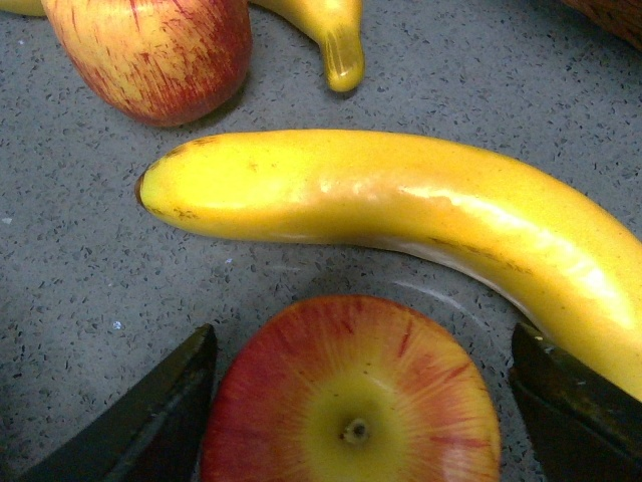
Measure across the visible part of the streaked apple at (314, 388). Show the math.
True span ≈ 5.6 cm
Endpoints: (220, 388), (486, 388)
Span in pixels = 486 − 220 = 266 px
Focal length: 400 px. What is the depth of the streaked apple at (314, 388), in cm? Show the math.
Depth = focal length × true span ÷ span in pixels = 400 × 5.6 ÷ 266 = 8.4 cm
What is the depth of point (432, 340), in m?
0.084
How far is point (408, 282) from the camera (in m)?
0.151
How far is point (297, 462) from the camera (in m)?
0.076
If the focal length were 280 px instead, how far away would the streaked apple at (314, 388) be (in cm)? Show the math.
Depth = focal length × true span ÷ span in pixels = 280 × 5.6 ÷ 266 = 5.9 cm
